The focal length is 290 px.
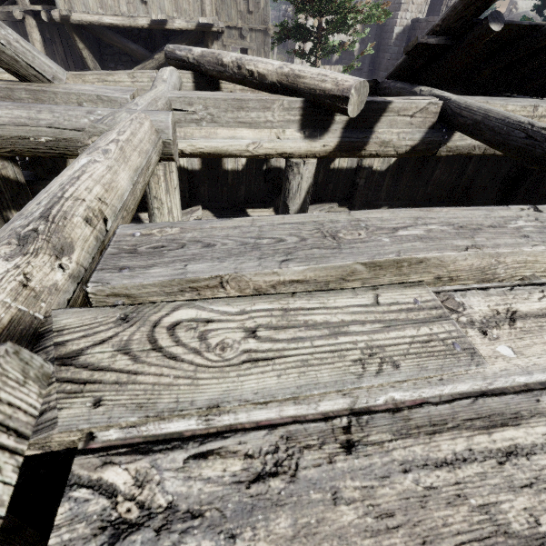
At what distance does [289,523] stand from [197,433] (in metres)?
0.26

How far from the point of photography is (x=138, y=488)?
1.91 feet

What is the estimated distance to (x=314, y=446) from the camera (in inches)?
26.4

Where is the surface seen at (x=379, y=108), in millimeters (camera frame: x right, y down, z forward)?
(1629, -2520, 4533)

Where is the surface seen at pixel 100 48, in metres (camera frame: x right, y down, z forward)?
(-6.98, -9.06, 11.86)

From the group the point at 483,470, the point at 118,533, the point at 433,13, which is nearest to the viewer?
the point at 118,533

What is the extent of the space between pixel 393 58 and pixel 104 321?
30.9 m

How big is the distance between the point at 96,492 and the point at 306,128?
4.89m

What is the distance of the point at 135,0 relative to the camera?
9.61m

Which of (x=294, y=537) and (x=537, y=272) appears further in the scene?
(x=537, y=272)

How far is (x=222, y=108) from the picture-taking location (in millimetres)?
4186

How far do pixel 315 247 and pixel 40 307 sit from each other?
0.94 m

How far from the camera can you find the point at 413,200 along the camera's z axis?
880 centimetres

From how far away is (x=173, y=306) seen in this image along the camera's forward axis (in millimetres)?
950

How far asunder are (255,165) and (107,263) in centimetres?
696

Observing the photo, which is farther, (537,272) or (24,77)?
(24,77)

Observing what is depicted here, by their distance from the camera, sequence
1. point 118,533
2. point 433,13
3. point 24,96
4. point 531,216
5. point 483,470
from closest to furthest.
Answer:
point 118,533, point 483,470, point 531,216, point 24,96, point 433,13

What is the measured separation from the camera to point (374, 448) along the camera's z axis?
675 mm

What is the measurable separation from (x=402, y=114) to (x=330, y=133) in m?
1.18

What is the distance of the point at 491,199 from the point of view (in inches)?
359

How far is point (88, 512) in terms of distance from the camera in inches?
21.6

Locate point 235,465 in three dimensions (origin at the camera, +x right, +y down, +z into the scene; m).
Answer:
(-0.08, 0.42, 0.63)

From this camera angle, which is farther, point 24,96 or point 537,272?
point 24,96
